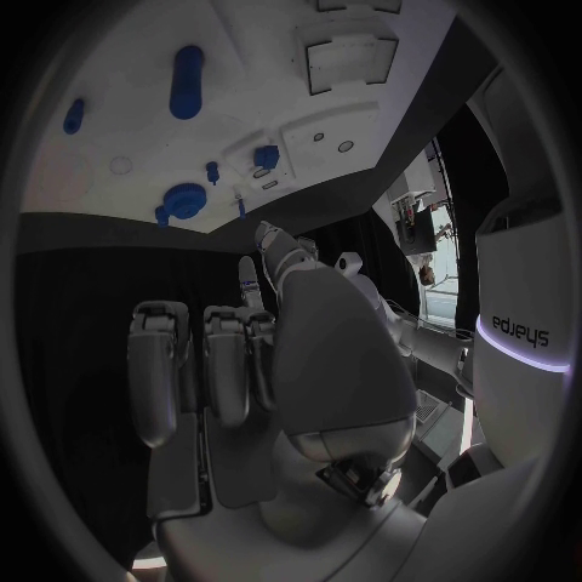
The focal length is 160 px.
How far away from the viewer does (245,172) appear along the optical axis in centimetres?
18.6

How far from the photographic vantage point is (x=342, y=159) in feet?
0.702

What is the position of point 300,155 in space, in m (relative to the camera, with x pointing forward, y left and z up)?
(0.185, -0.017, 0.141)

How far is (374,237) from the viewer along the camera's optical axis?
128.9cm

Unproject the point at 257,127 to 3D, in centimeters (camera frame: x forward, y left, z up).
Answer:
(13.2, 3.0, 13.1)

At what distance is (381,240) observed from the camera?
1.296m

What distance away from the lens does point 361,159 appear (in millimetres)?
223

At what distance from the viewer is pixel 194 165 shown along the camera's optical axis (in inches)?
5.75

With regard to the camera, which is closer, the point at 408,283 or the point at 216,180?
the point at 216,180

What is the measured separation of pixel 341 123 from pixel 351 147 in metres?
0.055

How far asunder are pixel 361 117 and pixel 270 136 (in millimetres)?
104

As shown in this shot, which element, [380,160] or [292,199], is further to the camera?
[292,199]

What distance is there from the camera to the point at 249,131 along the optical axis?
0.133 meters

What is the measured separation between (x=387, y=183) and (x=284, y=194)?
0.967ft

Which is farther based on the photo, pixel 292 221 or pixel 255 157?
pixel 292 221

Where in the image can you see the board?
(146, 135)

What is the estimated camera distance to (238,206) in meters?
0.288

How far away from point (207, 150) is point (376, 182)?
1.260 ft
